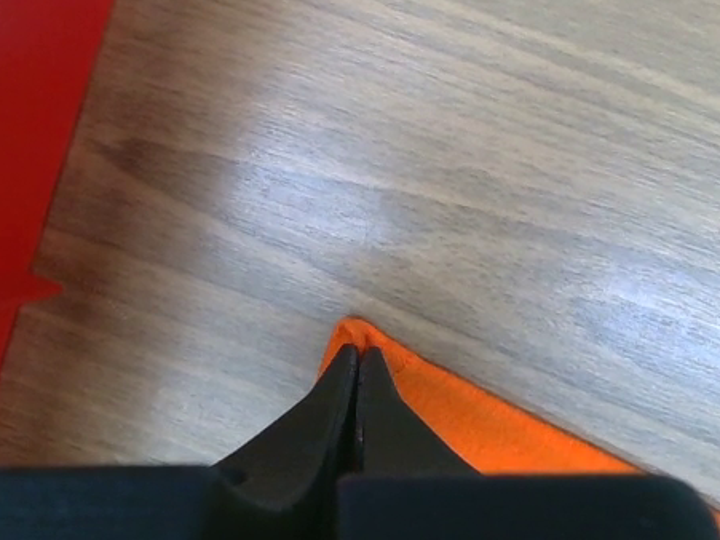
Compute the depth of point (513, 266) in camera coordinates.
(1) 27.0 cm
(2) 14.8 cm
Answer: 2
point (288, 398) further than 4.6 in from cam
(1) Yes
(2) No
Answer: 1
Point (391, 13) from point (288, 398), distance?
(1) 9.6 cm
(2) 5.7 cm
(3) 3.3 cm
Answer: 1
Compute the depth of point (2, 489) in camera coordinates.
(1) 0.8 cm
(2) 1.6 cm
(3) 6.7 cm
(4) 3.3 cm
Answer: 4
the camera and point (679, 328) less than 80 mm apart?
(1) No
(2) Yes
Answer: 1
